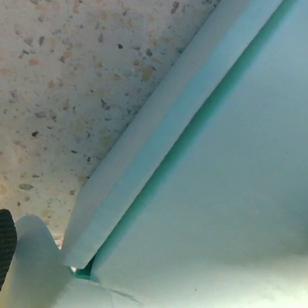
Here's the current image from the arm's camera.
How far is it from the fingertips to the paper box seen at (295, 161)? 1.6 inches.
